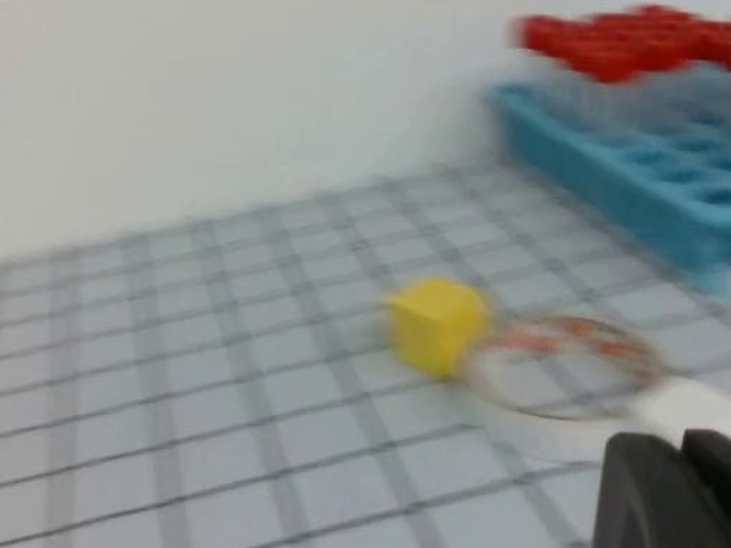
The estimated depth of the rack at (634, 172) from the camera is 502 millimetres.
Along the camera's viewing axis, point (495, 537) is 334 millimetres out.
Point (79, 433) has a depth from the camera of 419 millimetres.
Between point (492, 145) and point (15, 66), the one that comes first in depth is point (15, 66).
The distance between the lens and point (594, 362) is 426 millimetres.
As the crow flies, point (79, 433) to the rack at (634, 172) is 331 millimetres.
